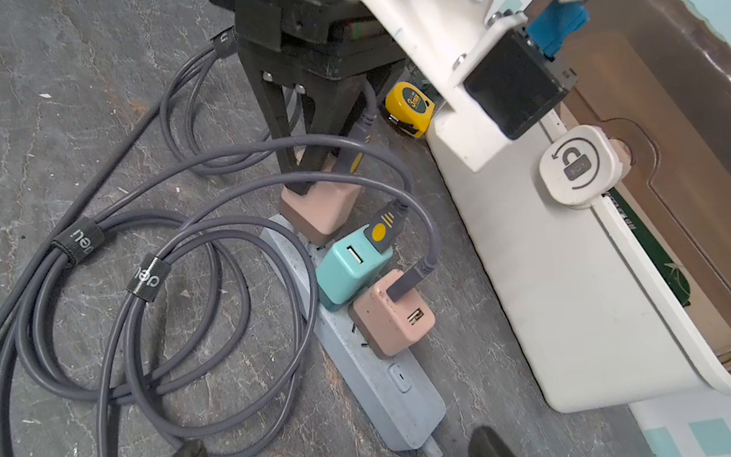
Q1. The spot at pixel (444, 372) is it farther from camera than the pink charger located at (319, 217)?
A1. Yes.

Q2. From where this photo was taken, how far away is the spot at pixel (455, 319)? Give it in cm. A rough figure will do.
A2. 36

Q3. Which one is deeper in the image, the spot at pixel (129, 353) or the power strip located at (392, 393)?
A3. power strip located at (392, 393)

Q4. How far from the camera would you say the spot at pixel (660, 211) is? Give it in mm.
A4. 283

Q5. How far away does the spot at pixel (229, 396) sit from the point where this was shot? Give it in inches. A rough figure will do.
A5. 9

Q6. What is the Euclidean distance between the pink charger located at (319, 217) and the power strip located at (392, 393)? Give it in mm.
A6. 118

